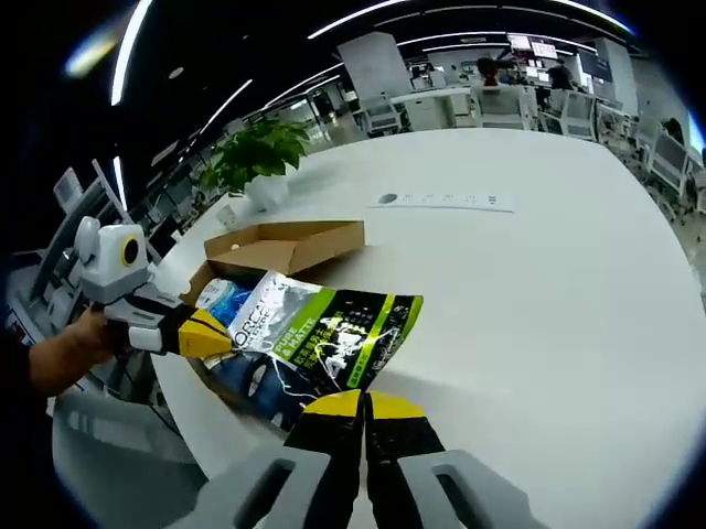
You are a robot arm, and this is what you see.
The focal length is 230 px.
Quick sanity check: the spot at column 386, row 98 more than 500 centimetres out from the camera? Return a boolean. -> false
Kindly provide the distance between the spot at column 227, row 433 and the spot at column 201, row 271. -> 31.9 centimetres
Give me the depth of the spot at column 370, row 347. -> 15.5 centimetres
depth from camera for the spot at column 227, row 433 -> 22.6 centimetres
Give me the depth of the spot at column 487, row 392. -> 17.7 centimetres
How much extra depth does the spot at column 201, row 271 have over the spot at column 363, row 375? -> 25.0 centimetres
What is the depth value of the spot at column 421, row 423? -> 7.1 centimetres
